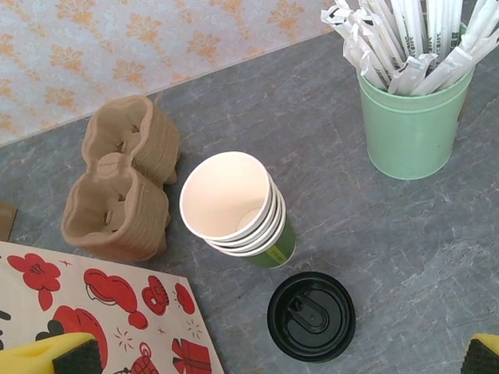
Right or left: which way to slide the gripper toward the black lid @ (311, 316)? Tell me briefly.
=> For the black lid @ (311, 316), it's right.
Forward distance along the gripper's pointing direction, fingertips to the black lid @ (311, 316)? Tell me briefly.
=> 233 mm from the fingertips.
